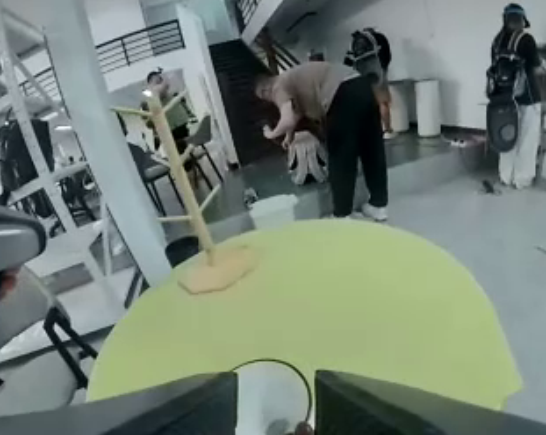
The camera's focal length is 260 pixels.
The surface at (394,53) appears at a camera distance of 3405 millimetres.
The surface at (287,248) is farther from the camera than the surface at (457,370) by 320 millimetres.
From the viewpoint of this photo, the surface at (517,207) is 1612 millimetres away.
